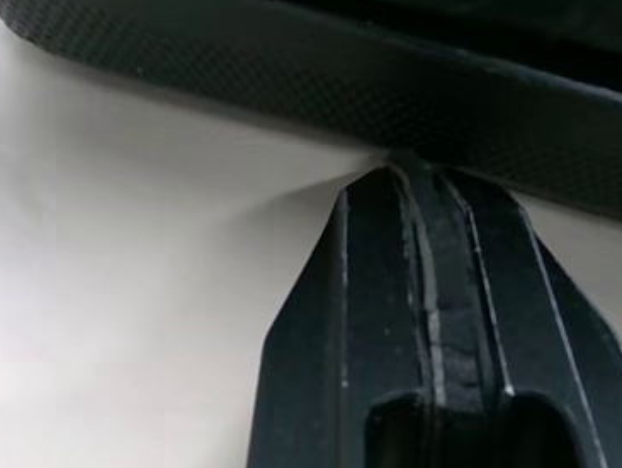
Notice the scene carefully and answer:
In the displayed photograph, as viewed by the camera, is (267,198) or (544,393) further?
(267,198)

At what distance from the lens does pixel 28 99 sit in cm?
10.0

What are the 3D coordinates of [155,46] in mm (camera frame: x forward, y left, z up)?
(88, 20, 24)

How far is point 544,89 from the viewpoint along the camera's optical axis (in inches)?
2.62

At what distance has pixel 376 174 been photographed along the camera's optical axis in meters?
0.08

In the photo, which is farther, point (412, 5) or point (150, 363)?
point (150, 363)

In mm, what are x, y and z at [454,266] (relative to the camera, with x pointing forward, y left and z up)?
(64, -14, -3)

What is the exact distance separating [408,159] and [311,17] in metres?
0.02

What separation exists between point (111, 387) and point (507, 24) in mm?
62

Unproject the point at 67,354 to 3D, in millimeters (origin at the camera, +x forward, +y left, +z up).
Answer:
(86, 30, -15)

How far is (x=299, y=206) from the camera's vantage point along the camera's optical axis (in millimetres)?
93

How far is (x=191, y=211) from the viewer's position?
0.09m

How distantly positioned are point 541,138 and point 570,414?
3.5 centimetres

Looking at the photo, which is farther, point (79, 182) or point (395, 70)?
point (79, 182)

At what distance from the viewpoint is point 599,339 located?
2.35 inches

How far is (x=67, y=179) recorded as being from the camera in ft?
0.31

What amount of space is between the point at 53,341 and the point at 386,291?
0.154 feet

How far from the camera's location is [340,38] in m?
0.07

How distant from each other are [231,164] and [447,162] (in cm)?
3.1

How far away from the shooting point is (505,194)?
7.5 centimetres

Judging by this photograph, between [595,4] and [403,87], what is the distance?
0.02 m
